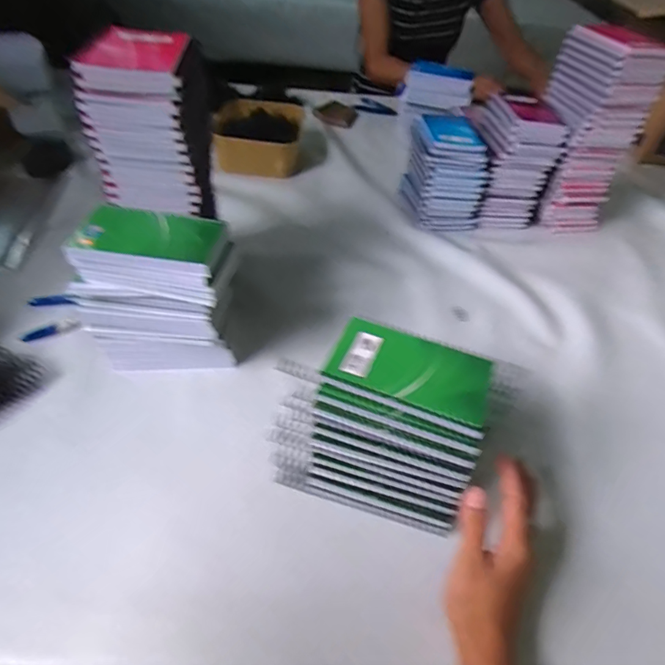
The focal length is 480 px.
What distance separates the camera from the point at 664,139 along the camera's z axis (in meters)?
1.01

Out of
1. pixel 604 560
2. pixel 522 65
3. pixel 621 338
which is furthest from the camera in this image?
pixel 522 65

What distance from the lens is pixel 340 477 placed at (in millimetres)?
422

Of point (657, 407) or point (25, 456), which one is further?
point (657, 407)

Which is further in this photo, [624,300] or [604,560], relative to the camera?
[624,300]

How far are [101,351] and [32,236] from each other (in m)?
0.29

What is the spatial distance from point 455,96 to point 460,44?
0.55 meters

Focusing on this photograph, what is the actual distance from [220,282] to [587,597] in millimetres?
430

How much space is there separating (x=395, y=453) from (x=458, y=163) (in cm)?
52.1

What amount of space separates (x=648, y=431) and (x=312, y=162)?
70.3 cm

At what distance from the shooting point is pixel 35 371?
19.75 inches

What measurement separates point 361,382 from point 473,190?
1.685ft

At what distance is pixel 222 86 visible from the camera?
3.472ft

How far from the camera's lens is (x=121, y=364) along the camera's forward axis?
511 mm

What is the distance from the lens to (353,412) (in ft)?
1.24

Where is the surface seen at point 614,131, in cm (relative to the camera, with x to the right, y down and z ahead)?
(41.6, -29.6, 70.8)

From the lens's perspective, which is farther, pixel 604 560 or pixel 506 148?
pixel 506 148

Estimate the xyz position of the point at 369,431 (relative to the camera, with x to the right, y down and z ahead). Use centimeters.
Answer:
(2.9, 7.9, 38.2)

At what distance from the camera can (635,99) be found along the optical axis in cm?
67.4

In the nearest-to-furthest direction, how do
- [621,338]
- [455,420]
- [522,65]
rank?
[455,420] → [621,338] → [522,65]

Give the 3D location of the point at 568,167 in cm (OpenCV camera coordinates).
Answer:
(36.9, -25.9, 75.3)

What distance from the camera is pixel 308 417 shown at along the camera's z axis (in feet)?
1.30

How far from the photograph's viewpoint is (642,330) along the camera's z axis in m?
0.65
